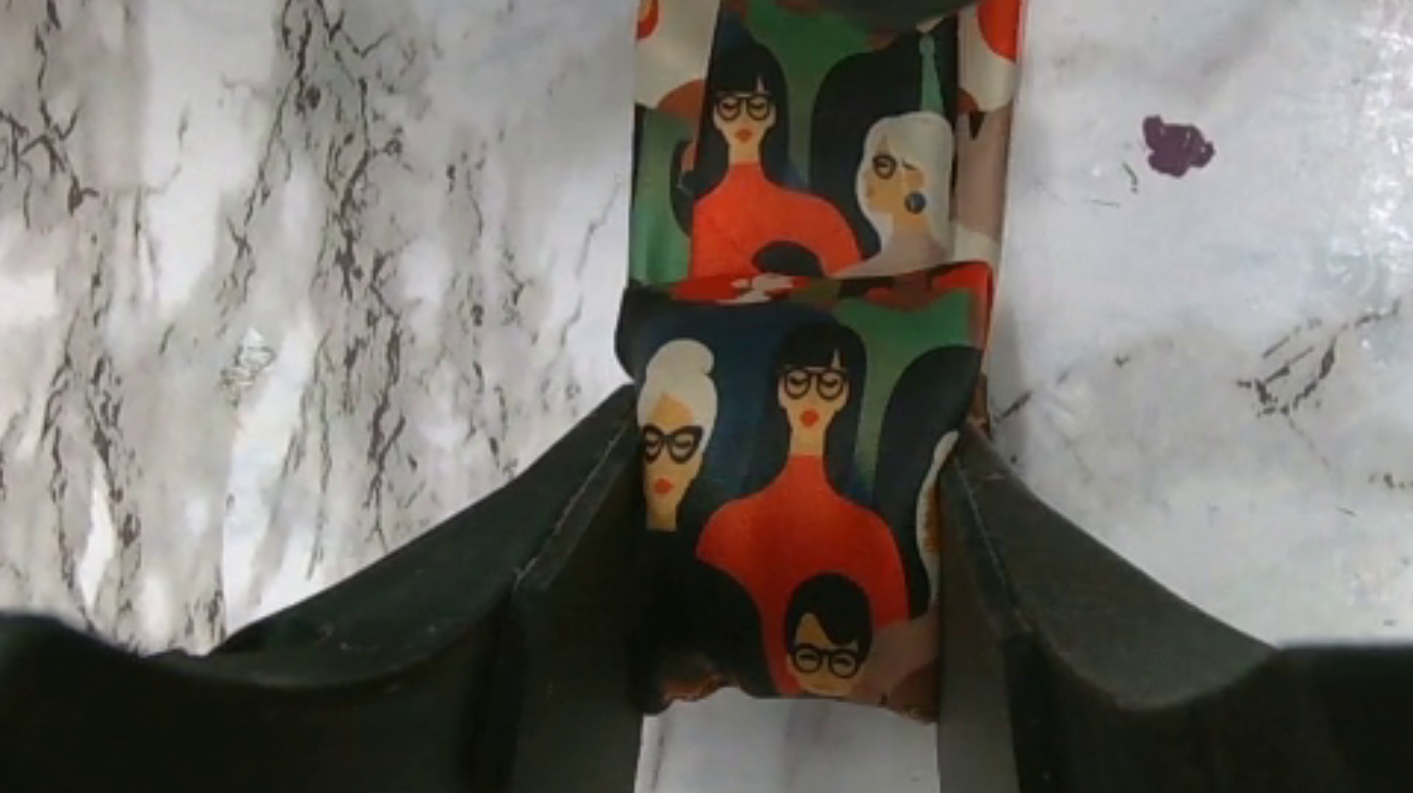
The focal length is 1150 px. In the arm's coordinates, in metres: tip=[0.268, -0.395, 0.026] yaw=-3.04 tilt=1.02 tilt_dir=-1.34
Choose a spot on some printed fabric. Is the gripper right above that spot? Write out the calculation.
Printed fabric: at (818, 157)
Going straight down, the gripper lands at: (793, 435)
Error right in the picture ≈ 0.004 m
Error up in the picture ≈ 0.037 m
Picture right, in the arm's axes = (cos(yaw), sin(yaw)) = (cos(-3.04), sin(-3.04)) = (-0.995, -0.101)
Picture up, in the arm's axes = (-sin(yaw), cos(yaw)) = (0.101, -0.995)
Move = error right × picture right + error up × picture up = 0.004 × (-0.995, -0.101) + 0.037 × (0.101, -0.995) = (0.000, -0.037) m
New position = tip + move = (0.268, -0.395) + (0.000, -0.037) = (0.268, -0.432) m
Length of the move = √(0.000² + (-0.037)²) = 0.037 m
Lined up (within 0.02 m)? 0.037 ≥ 0.02, so no
